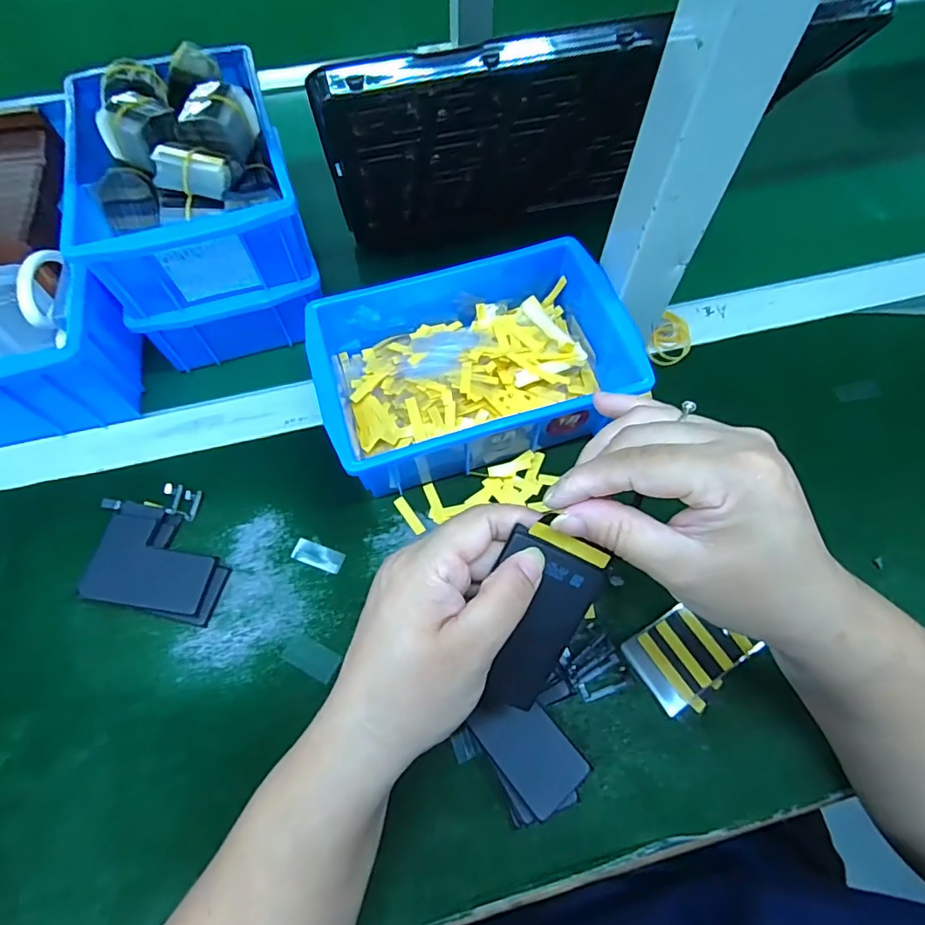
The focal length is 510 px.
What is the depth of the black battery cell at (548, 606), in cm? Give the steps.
Edges: (568, 537), (480, 705)
True size ≈ 8.5 cm
Size in pixels = √((568 − 480)² + (705 − 537)²) = 190 px
Distance from the camera = focal length × true size ÷ size in pixels = 510 × 8.5 ÷ 190 = 22.8 cm
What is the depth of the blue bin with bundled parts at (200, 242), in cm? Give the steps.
Edges: (97, 68), (160, 314)
True size ≈ 17.6 cm
Size in pixels = √((160 − 97)² + (314 − 68)²) = 254 px
Distance from the camera = focal length × true size ÷ size in pixels = 510 × 17.6 ÷ 254 = 35.3 cm
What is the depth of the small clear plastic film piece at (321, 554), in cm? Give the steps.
Edges: (294, 546), (342, 566)
True size ≈ 3.3 cm
Size in pixels = √((342 − 294)² + (566 − 546)²) = 52 px
Distance from the camera = focal length × true size ÷ size in pixels = 510 × 3.3 ÷ 52 = 32.4 cm
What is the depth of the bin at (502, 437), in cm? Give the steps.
Edges: (318, 407), (632, 317)
True size ≈ 22.9 cm
Size in pixels = √((632 − 318)² + (407 − 317)²) = 327 px
Distance from the camera = focal length × true size ÷ size in pixels = 510 × 22.9 ÷ 327 = 35.7 cm
